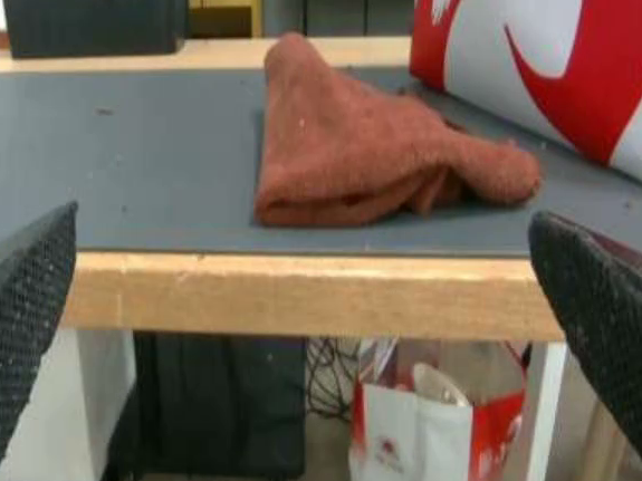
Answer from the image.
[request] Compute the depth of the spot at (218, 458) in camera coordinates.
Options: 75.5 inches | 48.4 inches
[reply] 48.4 inches
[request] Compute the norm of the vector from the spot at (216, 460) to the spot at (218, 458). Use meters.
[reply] 0.007 meters
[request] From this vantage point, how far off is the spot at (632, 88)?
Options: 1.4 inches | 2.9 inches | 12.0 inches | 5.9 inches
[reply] 12.0 inches
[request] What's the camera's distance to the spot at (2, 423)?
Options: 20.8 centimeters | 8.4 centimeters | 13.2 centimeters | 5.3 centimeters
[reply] 8.4 centimeters
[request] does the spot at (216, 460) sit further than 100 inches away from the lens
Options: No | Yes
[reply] No
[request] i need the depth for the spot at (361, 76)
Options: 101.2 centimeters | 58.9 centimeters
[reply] 58.9 centimeters
